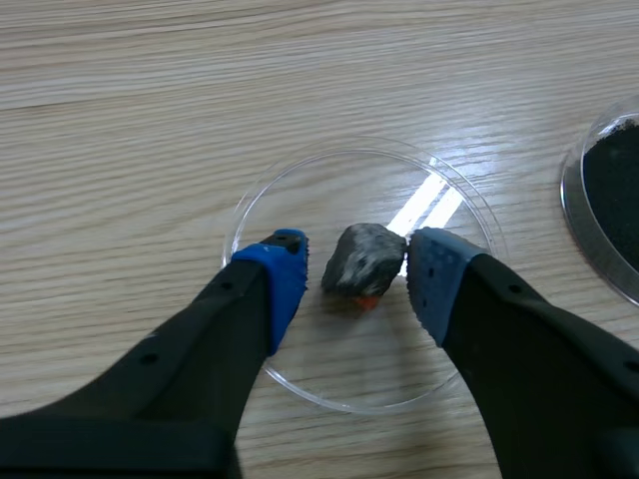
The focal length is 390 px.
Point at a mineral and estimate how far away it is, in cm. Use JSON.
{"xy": [360, 261], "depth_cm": 12.5}
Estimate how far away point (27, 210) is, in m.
0.14
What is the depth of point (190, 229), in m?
0.14
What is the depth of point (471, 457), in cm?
11.2
